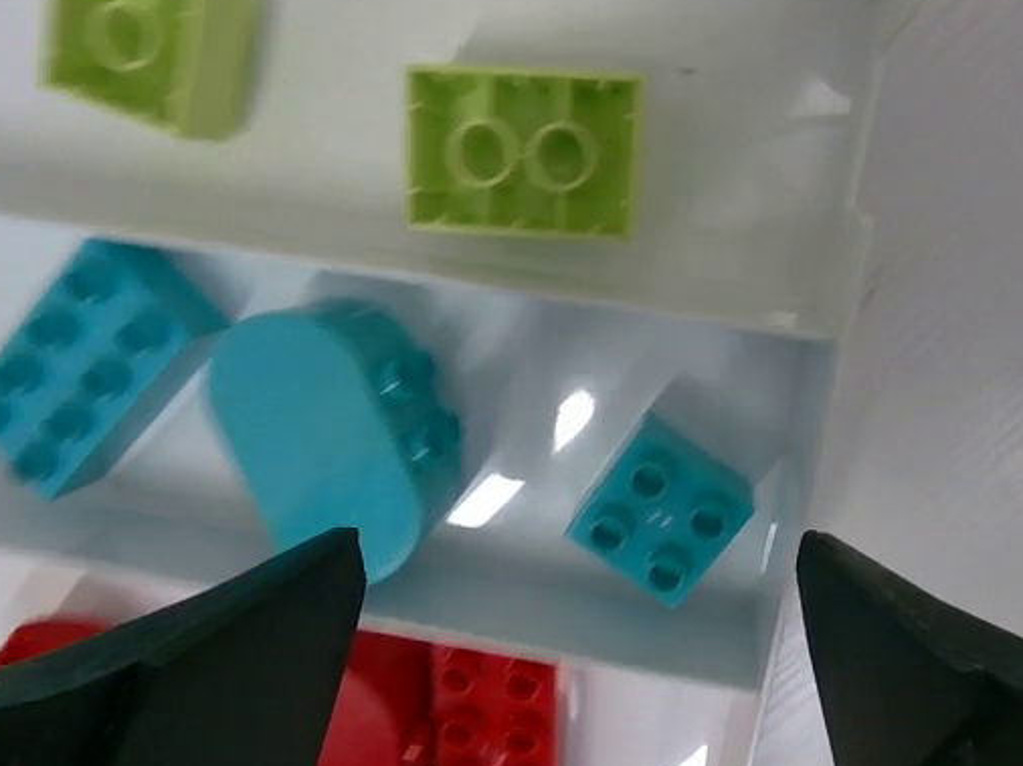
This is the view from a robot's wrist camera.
The estimated length of the lime brick at pixel [520, 152] is 4.6 cm.
The span of the cyan lego at pixel [98, 358] along its longest direction is 6.5 cm.
From the viewpoint of this photo, the pale lime-yellow lego at pixel [152, 45] is 16.3 cm away.
The lime brick at pixel [520, 152] is roughly 3.2 cm across.
From the lens, the cyan lego at pixel [98, 358] is about 18.5 cm away.
The range from the camera to the lime brick at pixel [520, 152] is 15.9 cm.
